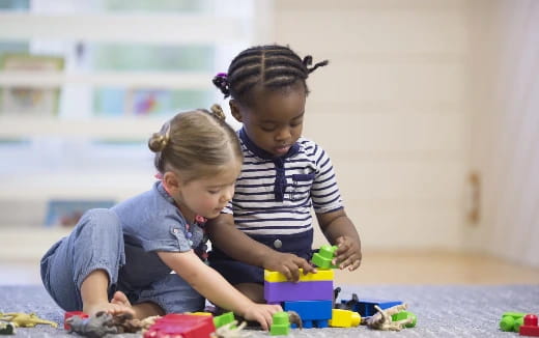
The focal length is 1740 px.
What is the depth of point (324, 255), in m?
3.179
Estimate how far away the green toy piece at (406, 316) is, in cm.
322.3
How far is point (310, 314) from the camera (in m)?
3.190
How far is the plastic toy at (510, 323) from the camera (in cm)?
318.3
